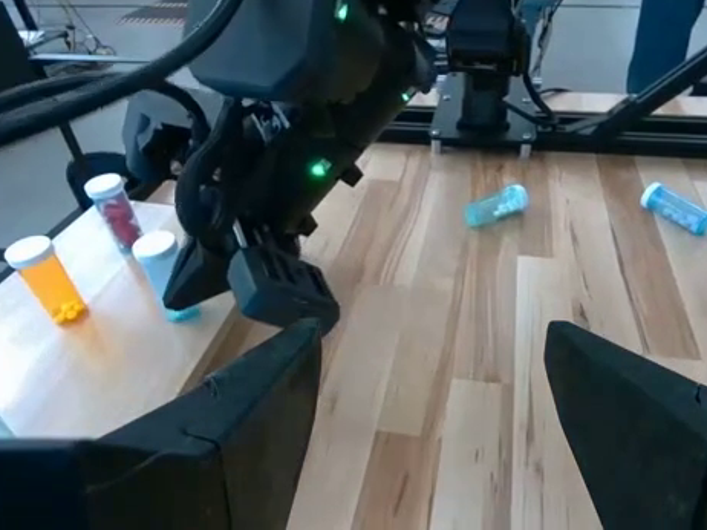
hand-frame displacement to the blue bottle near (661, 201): 244 mm to the right, 56 mm down and 373 mm forward
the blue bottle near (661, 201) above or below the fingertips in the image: above
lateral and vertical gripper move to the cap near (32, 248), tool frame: 246 mm to the left and 47 mm down
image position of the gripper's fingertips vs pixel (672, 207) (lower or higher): lower
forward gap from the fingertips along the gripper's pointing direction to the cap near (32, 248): 202 mm
